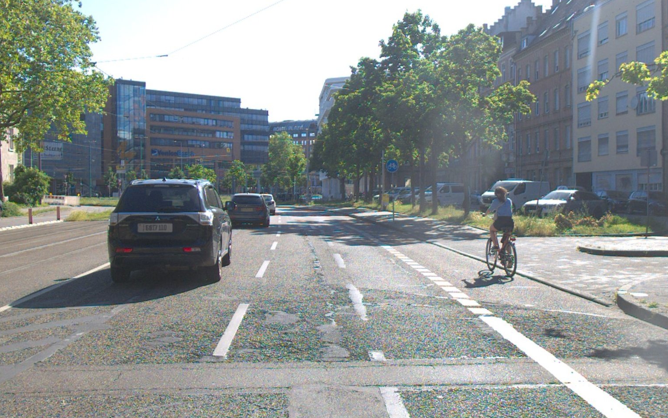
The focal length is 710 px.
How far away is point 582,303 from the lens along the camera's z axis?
34.1ft

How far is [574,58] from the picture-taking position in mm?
59483

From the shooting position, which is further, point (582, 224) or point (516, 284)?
point (582, 224)

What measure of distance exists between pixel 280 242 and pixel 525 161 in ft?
179

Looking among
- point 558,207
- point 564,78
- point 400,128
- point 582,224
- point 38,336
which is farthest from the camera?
point 564,78

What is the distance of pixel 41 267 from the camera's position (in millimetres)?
14701

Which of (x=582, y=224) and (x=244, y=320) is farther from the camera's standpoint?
(x=582, y=224)

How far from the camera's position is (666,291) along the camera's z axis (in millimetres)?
10633

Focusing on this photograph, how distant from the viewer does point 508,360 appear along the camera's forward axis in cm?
683

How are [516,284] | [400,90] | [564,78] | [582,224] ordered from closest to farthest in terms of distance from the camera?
[516,284], [582,224], [400,90], [564,78]

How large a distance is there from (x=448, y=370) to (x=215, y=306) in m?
4.10

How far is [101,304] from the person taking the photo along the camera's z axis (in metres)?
9.96

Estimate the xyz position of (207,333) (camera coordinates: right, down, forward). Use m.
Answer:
(-1.41, 1.33, 8.00)

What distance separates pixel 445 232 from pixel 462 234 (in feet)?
5.50

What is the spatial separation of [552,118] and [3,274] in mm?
57647

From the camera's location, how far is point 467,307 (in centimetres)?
987

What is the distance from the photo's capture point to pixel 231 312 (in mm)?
9304

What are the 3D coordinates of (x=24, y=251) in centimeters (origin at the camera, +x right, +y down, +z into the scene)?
(-793, 104, 1841)

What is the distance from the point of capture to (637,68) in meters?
11.7

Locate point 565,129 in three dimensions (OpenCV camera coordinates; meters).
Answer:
(20.37, -6.68, 61.99)

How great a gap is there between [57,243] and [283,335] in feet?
50.8

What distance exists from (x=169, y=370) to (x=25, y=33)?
3254cm

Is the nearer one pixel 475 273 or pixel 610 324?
pixel 610 324
